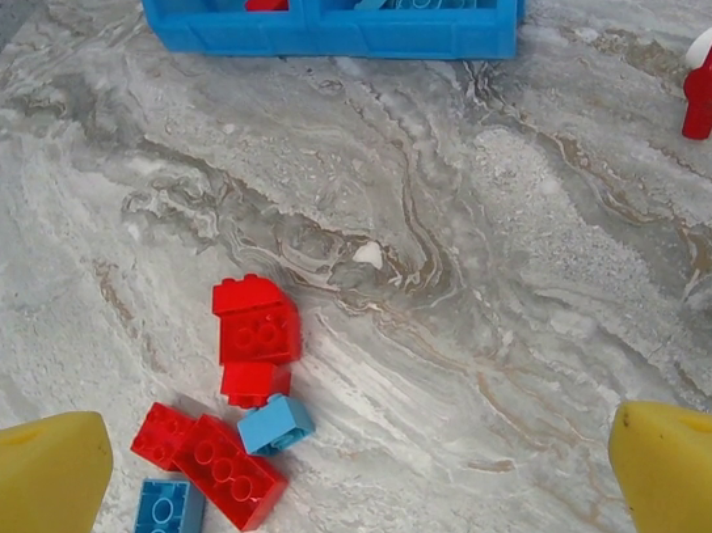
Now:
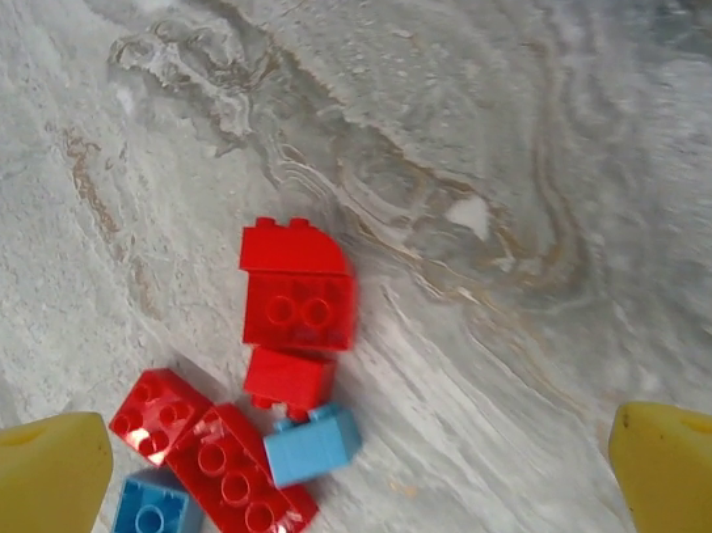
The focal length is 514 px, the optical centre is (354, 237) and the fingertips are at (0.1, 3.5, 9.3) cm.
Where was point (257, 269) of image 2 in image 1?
[224, 311]
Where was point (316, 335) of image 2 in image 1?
[269, 349]
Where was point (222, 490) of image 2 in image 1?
[213, 474]
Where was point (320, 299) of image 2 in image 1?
[269, 324]
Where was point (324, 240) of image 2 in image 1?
[268, 284]
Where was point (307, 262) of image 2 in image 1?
[256, 299]
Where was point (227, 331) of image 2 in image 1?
[213, 370]
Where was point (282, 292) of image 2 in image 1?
[243, 325]
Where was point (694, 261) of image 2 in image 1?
[520, 250]
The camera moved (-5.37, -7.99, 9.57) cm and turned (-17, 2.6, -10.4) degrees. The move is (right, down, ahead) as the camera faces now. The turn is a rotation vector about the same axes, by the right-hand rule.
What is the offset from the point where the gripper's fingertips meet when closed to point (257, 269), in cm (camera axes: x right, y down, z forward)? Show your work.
In image 1: (224, 311)
Lens distortion: small
Corrected for the turn = (224, 311) rotated by (17, -2.6, 10.4) degrees = (200, 131)
Shift in y = 131 - 269 = -138 px
Pixels from centre = 131 - 237 = -106 px
Depth = (focal length * move down - pixels from centre * move ahead) / shift = (514 * (-7.99) - (-106) * 9.57) / (-138) = (-4106.86 - (-1014.42)) / (-138) = -3092.44 / (-138) = 22.4 cm
Right of the camera = (x - centre x) * depth / focal length = (257 - 354) * 22.4 / 514 = -4.2 cm
Down from the camera = (y - centre y) * depth / focal length = (269 - 237) * 22.4 / 514 = 1.4 cm
Offset = (right, down, depth) - fingertips = (-4.2, 1.4, 22.4) - (0.1, 3.5, 9.3) = (-4.3, -2.1, 13.1) cm
Would the fingertips close on that exact spot? no
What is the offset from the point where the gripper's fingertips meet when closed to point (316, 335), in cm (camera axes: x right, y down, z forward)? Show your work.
In image 1: (269, 349)
Lens distortion: small
Corrected for the turn = (269, 349) rotated by (17, -2.6, 10.4) degrees = (241, 177)
Shift in y = 177 - 335 = -158 px
Pixels from centre = 177 - 237 = -60 px
Depth = (focal length * move down - pixels from centre * move ahead) / shift = (514 * (-7.99) - (-60) * 9.57) / (-158) = (-4106.86 - (-574.2)) / (-158) = -3532.66 / (-158) = 22.4 cm
Right of the camera = (x - centre x) * depth / focal length = (316 - 354) * 22.4 / 514 = -1.7 cm
Down from the camera = (y - centre y) * depth / focal length = (335 - 237) * 22.4 / 514 = 4.3 cm
Offset = (right, down, depth) - fingertips = (-1.7, 4.3, 22.4) - (0.1, 3.5, 9.3) = (-1.8, 0.8, 13.1) cm
Would the fingertips close on that exact spot? no
